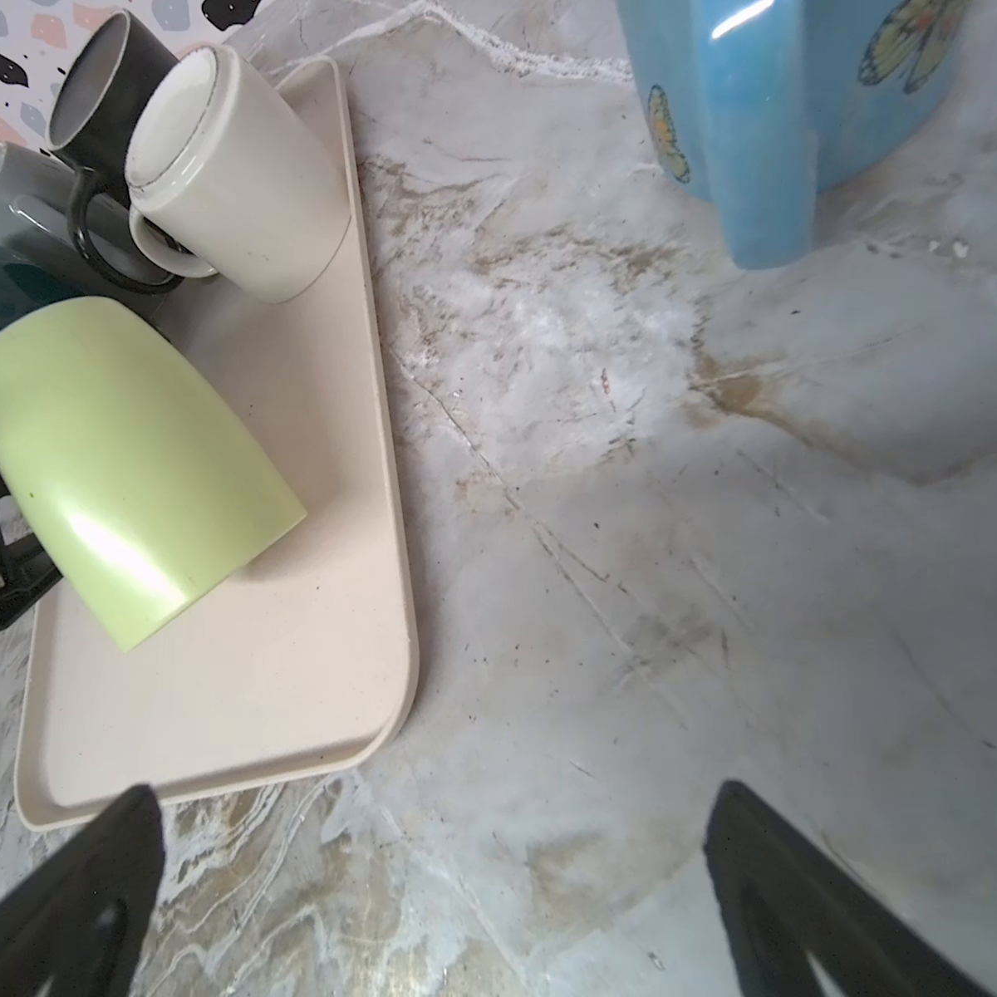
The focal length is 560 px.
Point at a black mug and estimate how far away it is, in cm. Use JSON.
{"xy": [125, 60], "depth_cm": 27.5}
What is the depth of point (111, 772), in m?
0.285
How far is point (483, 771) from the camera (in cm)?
18.6
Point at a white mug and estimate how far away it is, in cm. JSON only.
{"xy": [235, 181], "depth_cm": 25.0}
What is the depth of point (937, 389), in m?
0.148
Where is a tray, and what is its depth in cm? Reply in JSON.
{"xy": [268, 687], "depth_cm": 24.3}
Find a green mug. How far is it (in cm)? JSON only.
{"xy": [152, 493], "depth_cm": 18.1}
